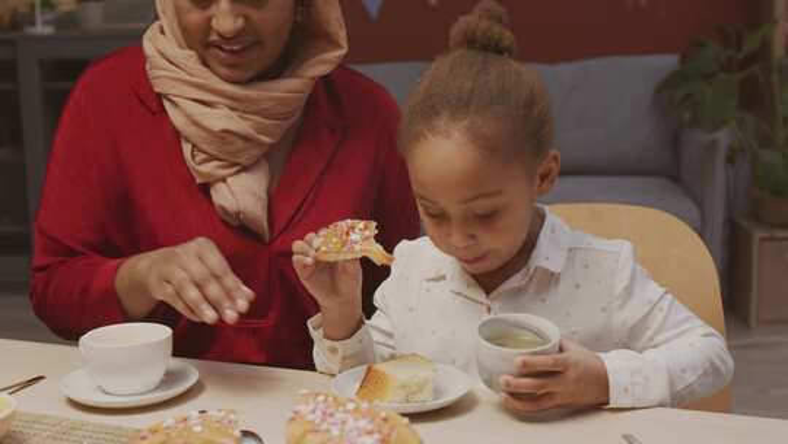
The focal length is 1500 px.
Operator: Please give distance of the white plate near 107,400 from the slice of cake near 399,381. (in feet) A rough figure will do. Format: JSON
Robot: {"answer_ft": 1}
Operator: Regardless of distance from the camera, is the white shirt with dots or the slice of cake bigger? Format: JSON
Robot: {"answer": "white shirt with dots"}
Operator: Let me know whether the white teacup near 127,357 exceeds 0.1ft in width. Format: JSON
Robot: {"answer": true}
